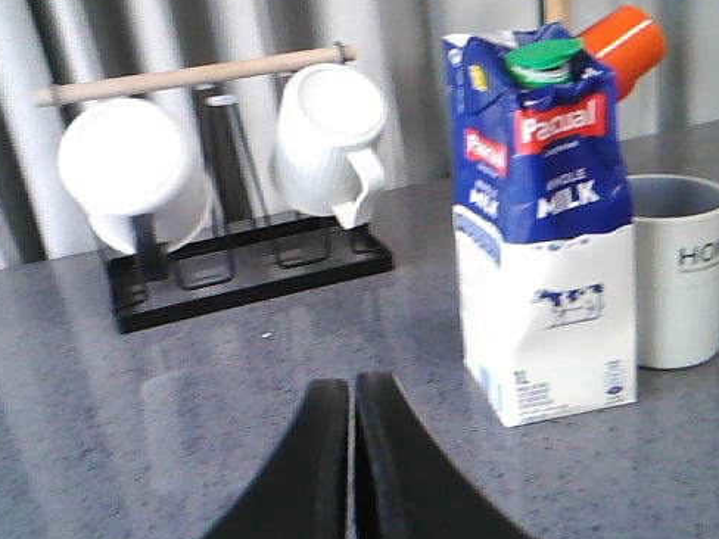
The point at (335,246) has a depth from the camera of 0.636 meters.
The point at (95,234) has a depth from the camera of 0.705 meters.
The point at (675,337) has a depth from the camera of 0.410 meters.
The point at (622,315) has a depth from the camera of 0.371 meters.
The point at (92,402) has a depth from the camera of 0.463 meters.
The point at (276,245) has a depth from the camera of 0.660 meters.
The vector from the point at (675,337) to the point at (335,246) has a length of 0.307 meters.
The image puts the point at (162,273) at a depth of 0.516 meters.
